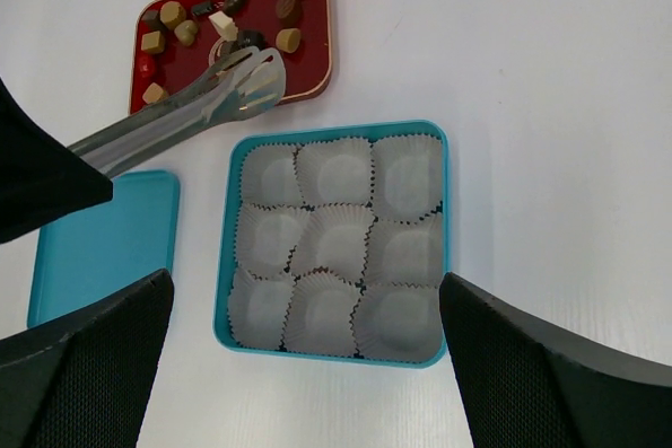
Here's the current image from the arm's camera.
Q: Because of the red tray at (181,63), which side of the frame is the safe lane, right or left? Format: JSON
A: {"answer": "right"}
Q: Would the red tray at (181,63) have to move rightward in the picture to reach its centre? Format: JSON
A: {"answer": "yes"}
